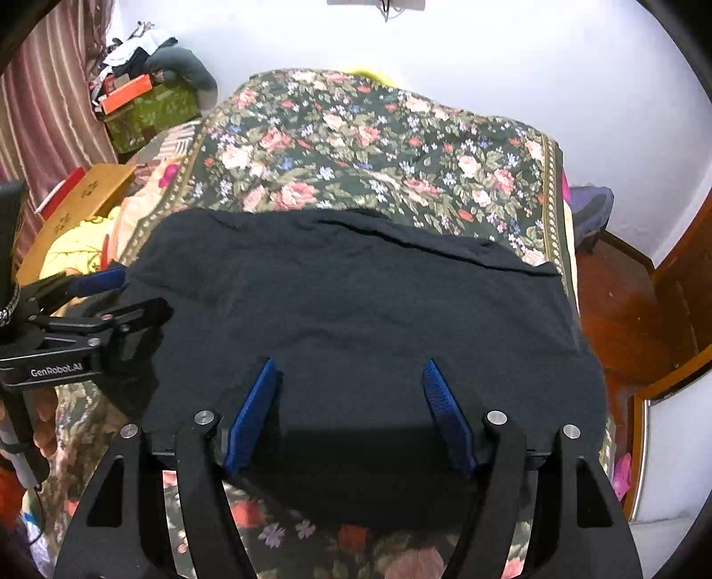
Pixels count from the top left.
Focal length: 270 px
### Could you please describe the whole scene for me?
A dark piece of fabric is spread out on a bed with a floral cover, and black gripper jaws with blue pads reach in from the bottom of the view. Another gripper, held by a hand, is at the left edge. Behind it are a striped curtain and a pile of assorted items, with a pale wall at the back and a reddish-brown floor to the right.

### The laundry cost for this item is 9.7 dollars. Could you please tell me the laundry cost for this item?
The laundry cost is 9.7 dollars.

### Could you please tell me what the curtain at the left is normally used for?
Covering a window or doorway.

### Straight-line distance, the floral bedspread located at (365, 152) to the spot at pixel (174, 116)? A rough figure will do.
The floral bedspread located at (365, 152) and the spot at pixel (174, 116) sit about 140 centimetres from each other.

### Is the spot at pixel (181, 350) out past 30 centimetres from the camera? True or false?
False.

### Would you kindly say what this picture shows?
It shows grippers positioned around a dark cloth laid out on a bed in a room.

